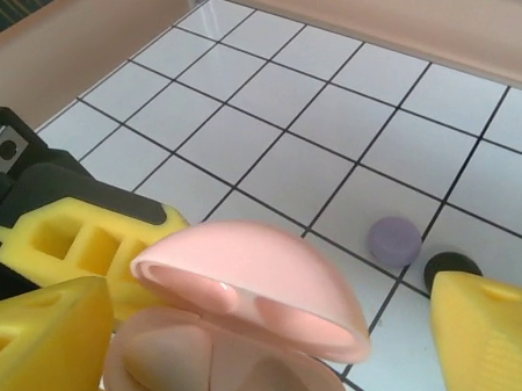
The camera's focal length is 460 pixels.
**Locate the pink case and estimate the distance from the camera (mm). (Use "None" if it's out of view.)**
(168, 364), 89 millimeters

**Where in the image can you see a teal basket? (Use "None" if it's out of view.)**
None

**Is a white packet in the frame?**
No.

